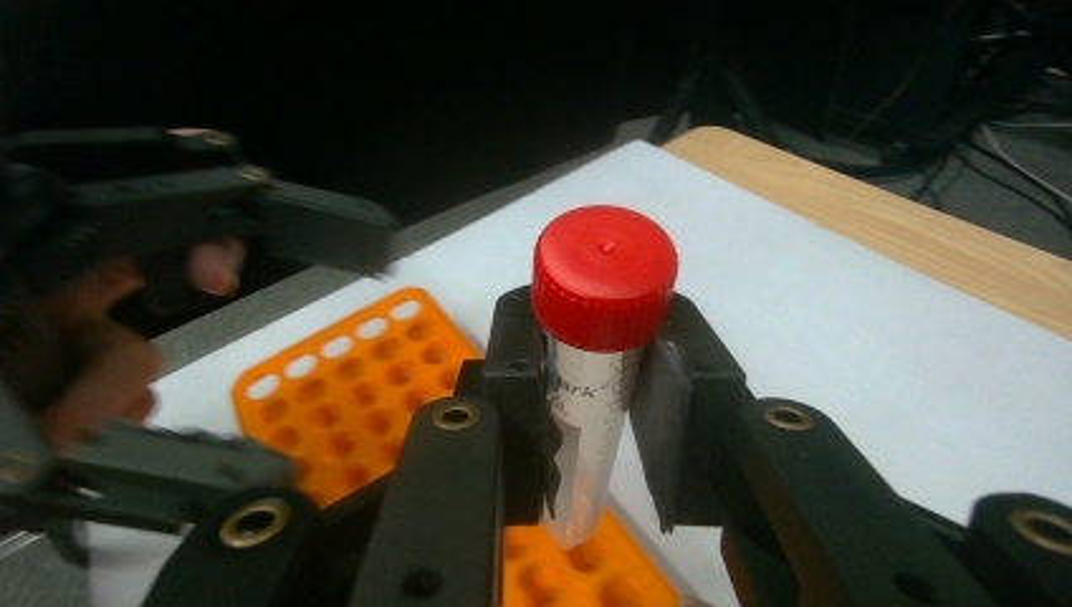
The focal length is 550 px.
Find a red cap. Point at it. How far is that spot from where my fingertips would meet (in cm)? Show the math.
Where the fingertips would meet: pixel (578, 335), depth: about 11.2 cm
Red cap: pixel (605, 271), depth: about 6.9 cm
Forward = object depth - fingertip depth = 6.9 - 11.2 = -4.3 cm
Right of the fingertips: about 0.0 cm
Down from the fingertips: about -1.0 cm
Straight-line distance = sqrt(forward^2 + right^2 + down^2) = sqrt((-4.3)^2 + 0.0^2 + (-1.0)^2) = 4.4 cm
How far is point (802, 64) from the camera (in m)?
1.344
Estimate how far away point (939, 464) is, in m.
0.265
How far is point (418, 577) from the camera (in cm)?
4.7
